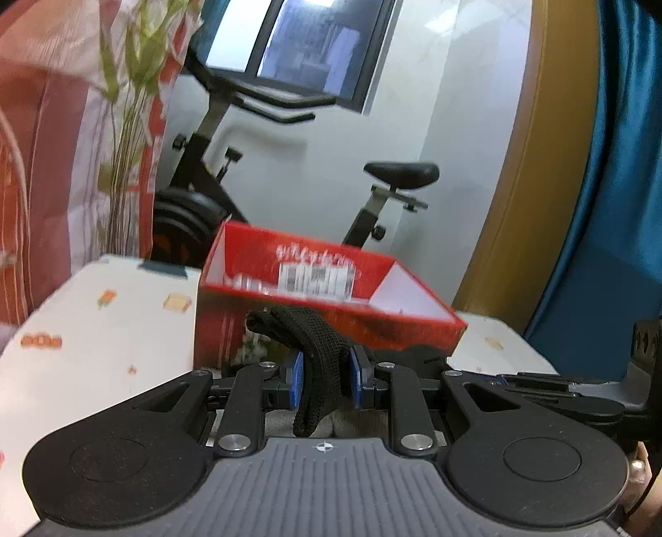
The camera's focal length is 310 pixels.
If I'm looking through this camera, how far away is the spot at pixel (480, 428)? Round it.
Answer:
0.06 m.
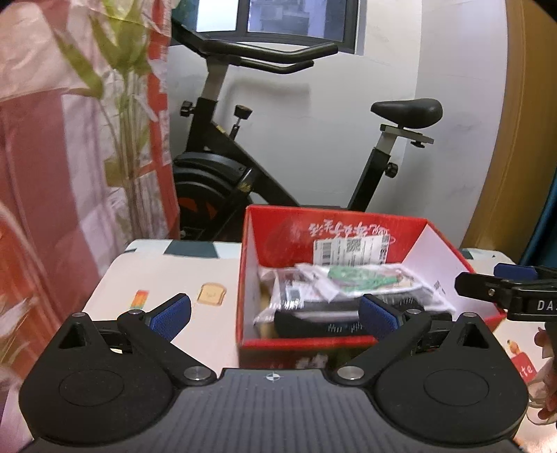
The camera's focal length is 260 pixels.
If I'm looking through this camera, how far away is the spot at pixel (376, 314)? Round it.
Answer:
0.11 m.
